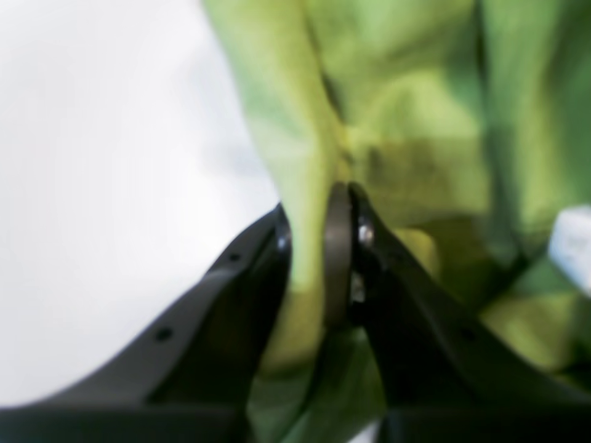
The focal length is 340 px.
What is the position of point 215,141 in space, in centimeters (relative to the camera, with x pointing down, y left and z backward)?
(-3.1, 3.1, -13.2)

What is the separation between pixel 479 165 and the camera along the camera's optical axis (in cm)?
12.1

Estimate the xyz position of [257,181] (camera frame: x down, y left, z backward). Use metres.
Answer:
(-0.016, 0.015, -0.135)

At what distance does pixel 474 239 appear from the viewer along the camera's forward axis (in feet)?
0.41

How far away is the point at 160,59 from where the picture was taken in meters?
0.12

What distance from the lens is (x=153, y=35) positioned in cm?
12.3

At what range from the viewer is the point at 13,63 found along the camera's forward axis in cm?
13.9

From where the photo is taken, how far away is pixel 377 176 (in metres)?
0.12

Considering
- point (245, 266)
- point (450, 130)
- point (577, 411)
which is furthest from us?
point (450, 130)

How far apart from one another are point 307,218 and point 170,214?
0.08 m

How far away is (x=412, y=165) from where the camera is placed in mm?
123

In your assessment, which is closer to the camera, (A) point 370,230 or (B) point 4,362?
(A) point 370,230

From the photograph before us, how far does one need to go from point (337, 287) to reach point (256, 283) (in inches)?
0.92

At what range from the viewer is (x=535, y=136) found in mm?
108

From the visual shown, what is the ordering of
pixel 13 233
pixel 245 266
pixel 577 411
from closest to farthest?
pixel 577 411 → pixel 245 266 → pixel 13 233

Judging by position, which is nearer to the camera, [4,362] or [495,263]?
[495,263]

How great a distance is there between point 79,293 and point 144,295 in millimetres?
37

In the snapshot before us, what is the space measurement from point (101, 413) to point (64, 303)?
0.567ft

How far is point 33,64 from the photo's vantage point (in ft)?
0.45

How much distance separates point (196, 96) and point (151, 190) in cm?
4.5

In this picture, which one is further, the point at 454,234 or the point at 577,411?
the point at 454,234

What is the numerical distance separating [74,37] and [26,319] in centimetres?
14.7

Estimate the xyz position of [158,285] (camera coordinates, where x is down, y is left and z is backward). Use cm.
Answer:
(3.0, 6.5, -16.3)
